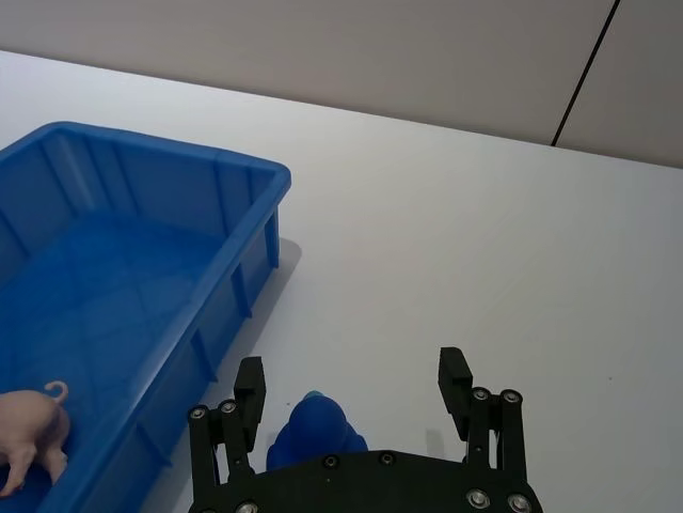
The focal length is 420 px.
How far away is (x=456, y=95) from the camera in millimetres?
461

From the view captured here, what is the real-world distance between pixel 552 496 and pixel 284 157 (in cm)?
33.9

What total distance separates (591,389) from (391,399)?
12.3cm

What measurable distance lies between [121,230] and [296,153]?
17.9 cm

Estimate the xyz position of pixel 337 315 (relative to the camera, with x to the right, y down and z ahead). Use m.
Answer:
(-0.001, 0.039, 0.282)

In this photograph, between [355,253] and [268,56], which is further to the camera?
[268,56]

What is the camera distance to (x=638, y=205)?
0.389 metres

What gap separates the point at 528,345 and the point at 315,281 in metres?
0.149

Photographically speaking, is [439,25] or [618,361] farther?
[439,25]

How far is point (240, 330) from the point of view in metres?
0.265

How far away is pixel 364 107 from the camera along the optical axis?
19.55 inches

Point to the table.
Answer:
(480,246)

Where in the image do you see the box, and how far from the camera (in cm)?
(161, 258), 30.2 cm

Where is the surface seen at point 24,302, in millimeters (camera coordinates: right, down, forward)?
(-201, 29, 265)

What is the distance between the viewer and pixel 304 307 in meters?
0.284

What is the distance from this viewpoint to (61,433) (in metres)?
0.199

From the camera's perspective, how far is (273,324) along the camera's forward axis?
0.891 ft

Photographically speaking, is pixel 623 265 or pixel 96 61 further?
pixel 96 61

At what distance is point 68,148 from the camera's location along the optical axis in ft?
0.967
